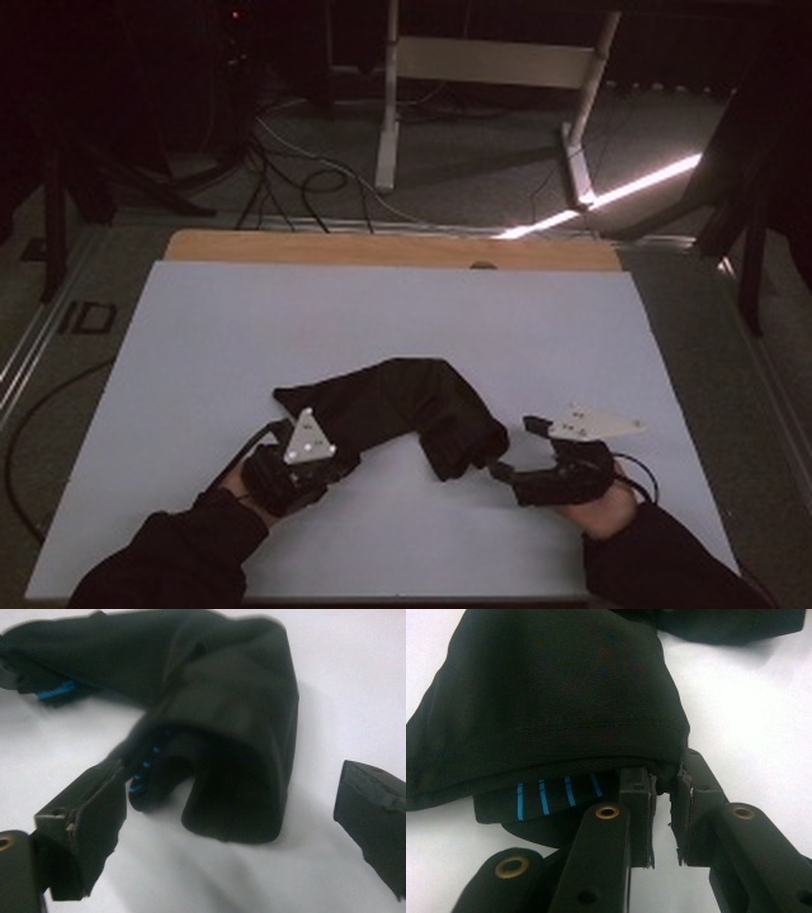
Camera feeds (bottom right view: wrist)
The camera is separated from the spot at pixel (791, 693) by 15.4 centimetres.
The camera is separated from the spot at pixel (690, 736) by 15.0 centimetres.
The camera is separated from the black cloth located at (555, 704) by 9.7 centimetres.
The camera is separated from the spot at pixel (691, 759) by 9.3 centimetres.
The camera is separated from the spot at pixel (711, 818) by 7.3 centimetres.
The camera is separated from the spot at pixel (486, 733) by 10.5 centimetres.
